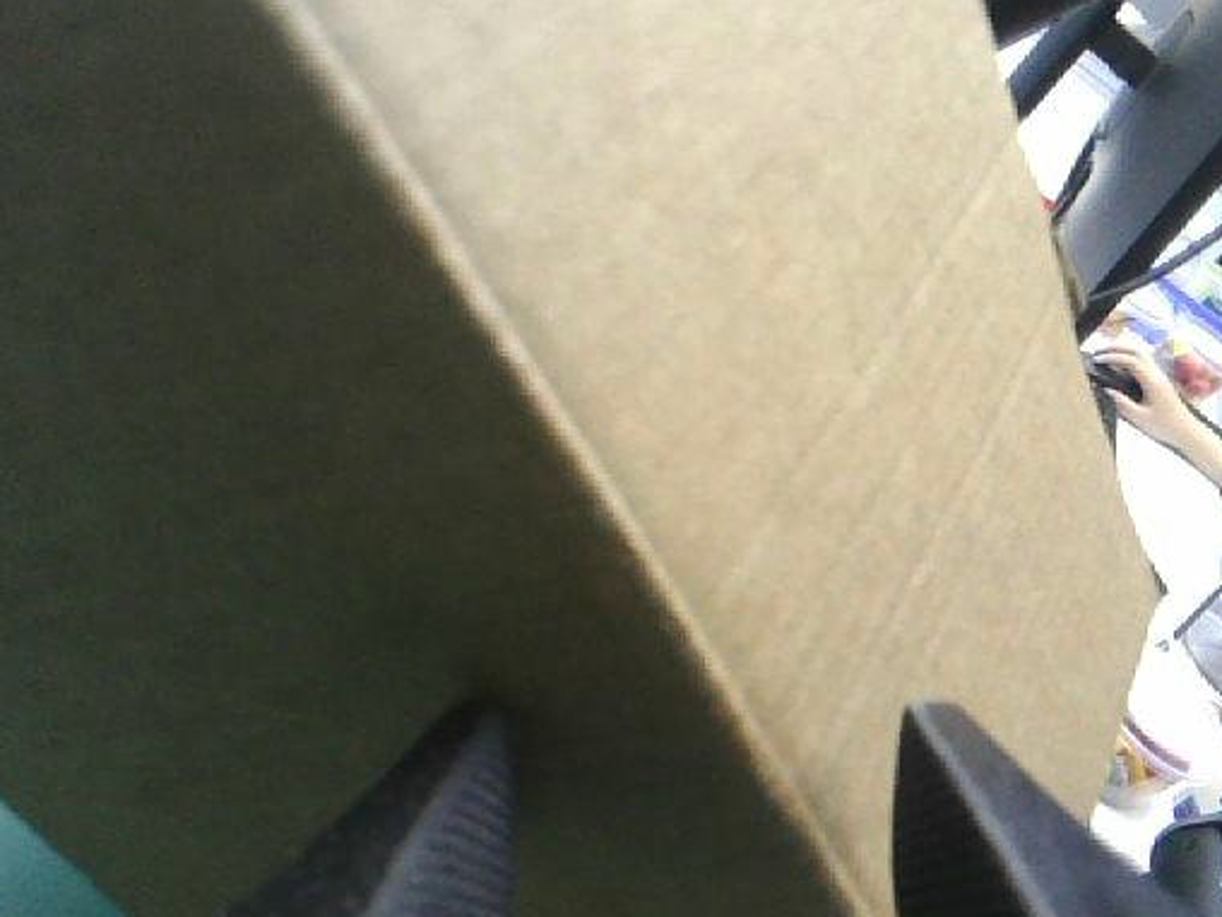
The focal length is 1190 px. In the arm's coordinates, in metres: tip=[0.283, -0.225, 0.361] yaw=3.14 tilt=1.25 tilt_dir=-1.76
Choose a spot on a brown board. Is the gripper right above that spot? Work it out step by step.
Brown board: at (662, 393)
Where the gripper would land: (717, 789)
Offset right in the image ~ -0.020 m
Offset up in the image ~ 0.022 m
Image right, in the arm's axes = (cos(yaw), sin(yaw)) = (cos(3.14), sin(3.14)) = (-1.000, 0.002)
Image up, in the arm's axes = (-sin(yaw), cos(yaw)) = (-0.002, -1.000)
Move = offset right * image right + offset up * image up = -0.020 * (-1.000, 0.002) + 0.022 * (-0.002, -1.000) = (0.020, -0.022) m
New position = tip + move = (0.283, -0.225) + (0.020, -0.022) = (0.303, -0.247) m
Distance to move = sqrt(0.020**2 + (-0.022)**2) = 0.030 m
Lined up (within 0.02 m)? 0.030 >= 0.02, so no
